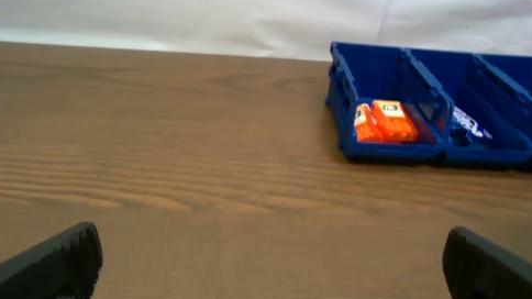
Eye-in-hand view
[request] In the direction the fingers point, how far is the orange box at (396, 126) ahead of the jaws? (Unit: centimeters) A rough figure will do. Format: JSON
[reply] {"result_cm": 28}
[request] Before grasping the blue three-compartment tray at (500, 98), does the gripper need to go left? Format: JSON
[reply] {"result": false}
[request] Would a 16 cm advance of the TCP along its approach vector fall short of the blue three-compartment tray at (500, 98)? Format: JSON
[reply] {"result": true}
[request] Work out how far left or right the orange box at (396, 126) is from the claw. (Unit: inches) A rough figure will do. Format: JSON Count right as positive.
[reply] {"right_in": 5}
